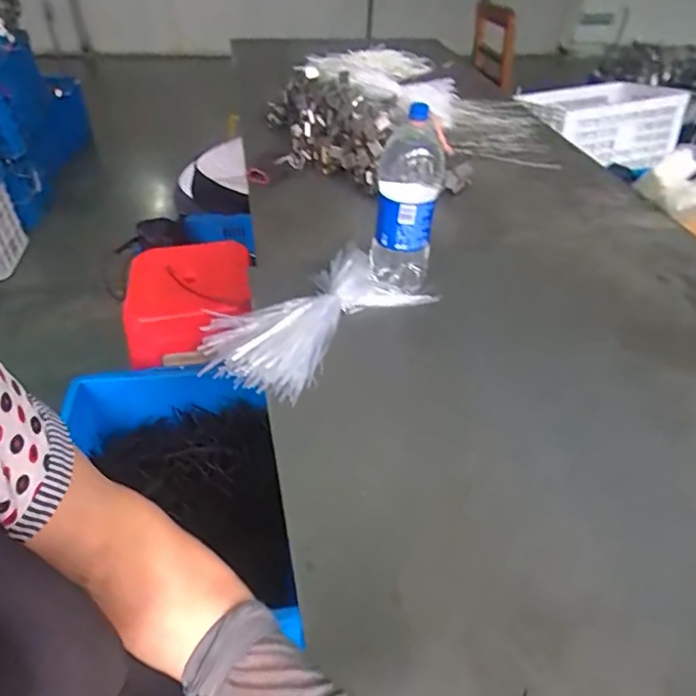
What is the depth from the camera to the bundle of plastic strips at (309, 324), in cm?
91.2
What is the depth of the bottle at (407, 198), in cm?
90.4
